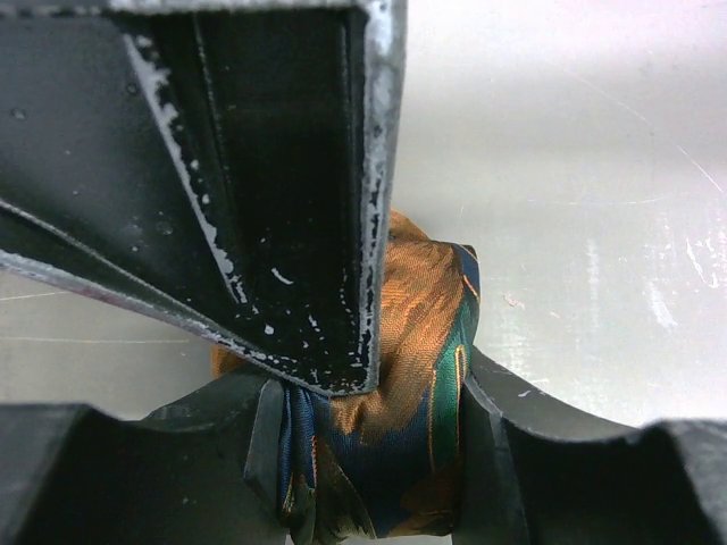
> Estimate the camera's range to point (699, 242). [centimeters]
16.4 cm or so.
> Point (397, 394) — depth? [centimeters]
Somewhere near 9.4 cm.
> What distance is point (409, 343) from the camera at? [centimeters]
Around 9.6 cm.
> So how far away from us is point (429, 476) in this picture? [centimeters]
That's 9.5 cm.
